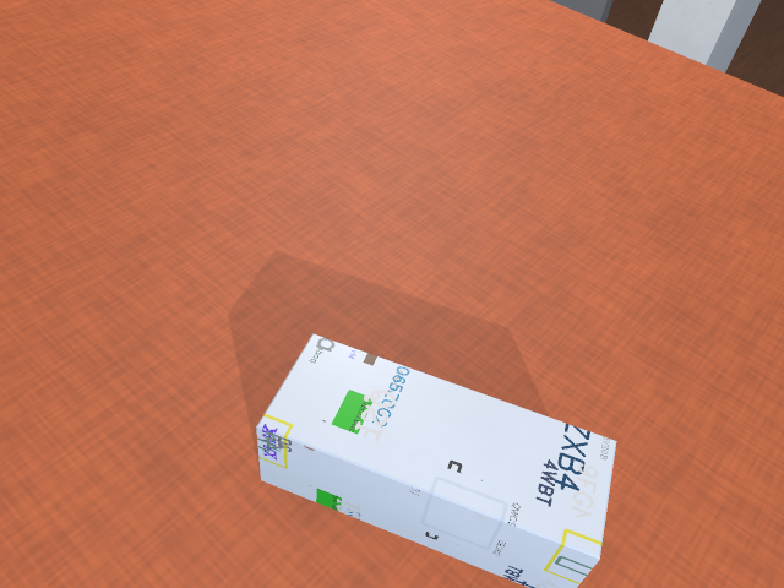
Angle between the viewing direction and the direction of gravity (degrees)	44 degrees
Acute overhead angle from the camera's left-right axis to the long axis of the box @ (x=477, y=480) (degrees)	20 degrees
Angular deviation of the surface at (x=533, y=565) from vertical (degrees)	0 degrees
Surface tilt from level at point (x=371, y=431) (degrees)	0 degrees
